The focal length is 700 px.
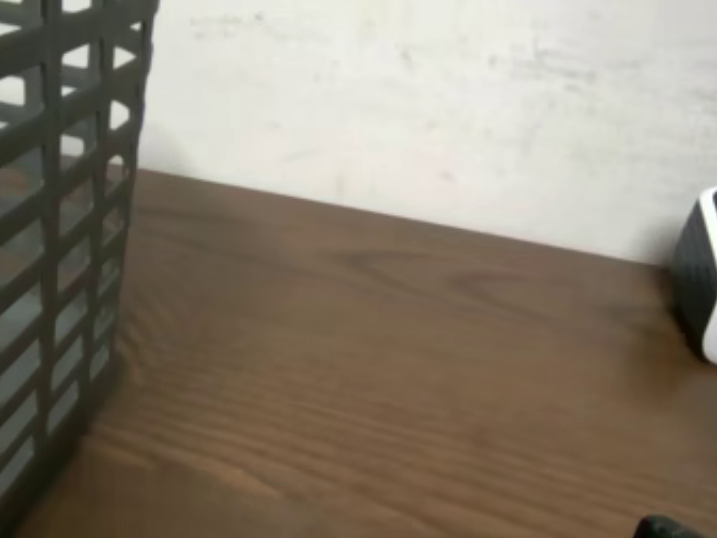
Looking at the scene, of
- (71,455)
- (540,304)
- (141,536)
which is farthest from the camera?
(540,304)

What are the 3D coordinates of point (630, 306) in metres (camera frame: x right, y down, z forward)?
(0.201, 0.029, 0.542)

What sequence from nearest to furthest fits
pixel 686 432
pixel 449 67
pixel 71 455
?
pixel 71 455 < pixel 686 432 < pixel 449 67

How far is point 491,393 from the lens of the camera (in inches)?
16.33

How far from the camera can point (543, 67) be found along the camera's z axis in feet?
1.838

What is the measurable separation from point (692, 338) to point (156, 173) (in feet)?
1.469

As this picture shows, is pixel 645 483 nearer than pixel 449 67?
Yes

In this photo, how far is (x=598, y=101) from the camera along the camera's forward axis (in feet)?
1.862

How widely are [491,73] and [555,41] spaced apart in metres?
0.050

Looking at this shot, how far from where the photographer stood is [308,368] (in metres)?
0.403

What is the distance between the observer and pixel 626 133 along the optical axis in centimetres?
57.6

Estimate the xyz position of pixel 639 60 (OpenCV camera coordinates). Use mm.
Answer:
(208, -155, 553)

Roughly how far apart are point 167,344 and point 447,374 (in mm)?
168

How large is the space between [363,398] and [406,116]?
0.928 ft

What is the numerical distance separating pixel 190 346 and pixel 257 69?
279 millimetres

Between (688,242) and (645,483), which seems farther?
(688,242)

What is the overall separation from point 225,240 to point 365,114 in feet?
0.538

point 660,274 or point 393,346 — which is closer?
point 393,346

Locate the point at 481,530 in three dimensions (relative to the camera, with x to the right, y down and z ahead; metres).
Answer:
(0.056, 0.121, 0.321)

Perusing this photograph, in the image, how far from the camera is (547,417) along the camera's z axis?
0.404 meters

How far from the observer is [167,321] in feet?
1.371

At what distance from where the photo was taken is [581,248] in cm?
62.2

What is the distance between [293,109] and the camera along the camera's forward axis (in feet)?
1.946
